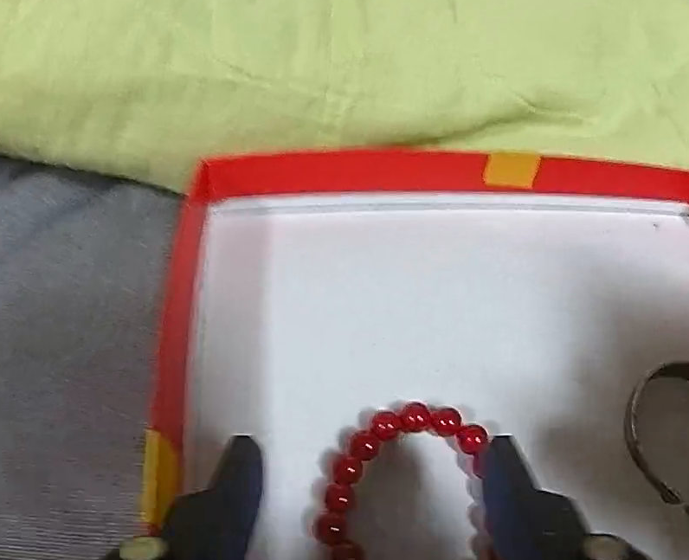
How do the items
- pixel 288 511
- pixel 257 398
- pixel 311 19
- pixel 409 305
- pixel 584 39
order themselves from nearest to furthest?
pixel 288 511 → pixel 257 398 → pixel 409 305 → pixel 311 19 → pixel 584 39

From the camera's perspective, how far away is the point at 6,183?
0.747 ft

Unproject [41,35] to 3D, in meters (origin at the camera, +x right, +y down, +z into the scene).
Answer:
(-0.125, -0.102, 0.177)

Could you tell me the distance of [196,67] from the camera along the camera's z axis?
0.649 ft

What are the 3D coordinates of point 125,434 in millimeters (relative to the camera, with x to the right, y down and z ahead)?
(-72, 49, 158)

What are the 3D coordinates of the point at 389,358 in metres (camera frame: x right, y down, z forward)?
(0.015, 0.027, 0.178)

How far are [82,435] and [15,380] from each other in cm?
3.8

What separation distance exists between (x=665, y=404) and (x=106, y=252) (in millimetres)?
232

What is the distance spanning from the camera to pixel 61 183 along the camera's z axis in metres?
0.232

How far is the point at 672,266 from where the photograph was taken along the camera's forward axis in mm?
223

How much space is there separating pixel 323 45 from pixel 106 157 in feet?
0.347

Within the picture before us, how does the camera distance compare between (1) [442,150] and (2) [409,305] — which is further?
(1) [442,150]

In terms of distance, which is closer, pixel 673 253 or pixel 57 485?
pixel 57 485

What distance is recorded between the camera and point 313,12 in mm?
218

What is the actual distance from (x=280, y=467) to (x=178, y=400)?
3.6 cm

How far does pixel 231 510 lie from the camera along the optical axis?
0.091 m

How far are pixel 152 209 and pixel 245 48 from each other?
0.272 feet

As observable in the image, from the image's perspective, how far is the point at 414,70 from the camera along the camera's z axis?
0.744 feet

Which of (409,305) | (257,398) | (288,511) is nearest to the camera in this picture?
(288,511)

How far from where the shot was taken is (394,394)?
0.554 ft

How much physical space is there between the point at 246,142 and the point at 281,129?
16mm

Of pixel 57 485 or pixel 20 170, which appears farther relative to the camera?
pixel 20 170

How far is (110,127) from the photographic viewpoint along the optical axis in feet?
0.665
